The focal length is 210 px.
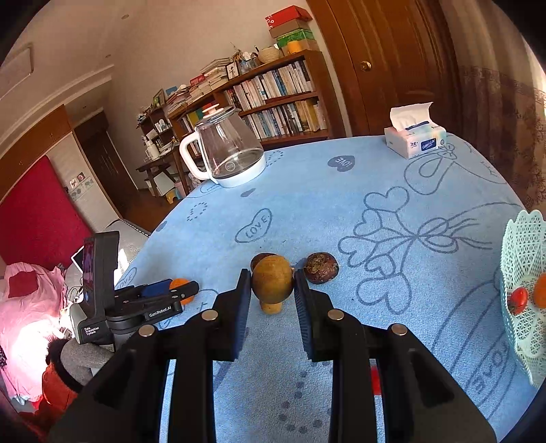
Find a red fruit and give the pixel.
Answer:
(519, 300)

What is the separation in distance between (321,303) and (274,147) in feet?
5.072

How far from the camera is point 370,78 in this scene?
937 millimetres

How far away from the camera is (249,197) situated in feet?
1.422

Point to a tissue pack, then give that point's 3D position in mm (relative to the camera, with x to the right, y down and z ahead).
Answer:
(415, 141), at (286, -162, 321)

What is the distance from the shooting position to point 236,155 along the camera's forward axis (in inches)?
18.98

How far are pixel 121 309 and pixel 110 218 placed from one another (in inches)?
151.56

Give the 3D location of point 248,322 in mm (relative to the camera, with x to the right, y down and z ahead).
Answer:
(-26, 113, 220)

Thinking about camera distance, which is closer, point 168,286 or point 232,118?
point 168,286

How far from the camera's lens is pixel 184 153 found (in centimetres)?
49.4

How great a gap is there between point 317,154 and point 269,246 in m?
0.292

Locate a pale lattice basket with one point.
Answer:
(522, 245)

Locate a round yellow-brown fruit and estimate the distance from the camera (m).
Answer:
[272,281], 0.109 m

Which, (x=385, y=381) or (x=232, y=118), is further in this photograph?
(x=232, y=118)

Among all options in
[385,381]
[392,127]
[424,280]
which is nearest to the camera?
[385,381]

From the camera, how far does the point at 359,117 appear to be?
115.9 centimetres

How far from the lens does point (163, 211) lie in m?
2.721

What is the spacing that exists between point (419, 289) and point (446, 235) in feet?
0.291

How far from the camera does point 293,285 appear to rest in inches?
4.49

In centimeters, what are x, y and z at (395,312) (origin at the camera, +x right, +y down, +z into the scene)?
(12.2, 8.8, 16.5)

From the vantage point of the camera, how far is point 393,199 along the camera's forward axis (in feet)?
0.919
